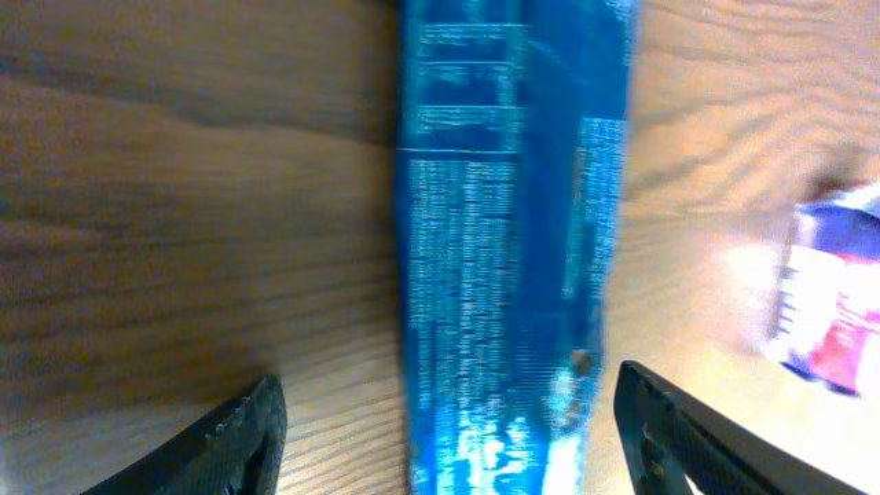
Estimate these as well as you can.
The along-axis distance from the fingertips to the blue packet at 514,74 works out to 2 centimetres.
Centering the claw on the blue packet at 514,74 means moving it 2 centimetres right and 7 centimetres up.
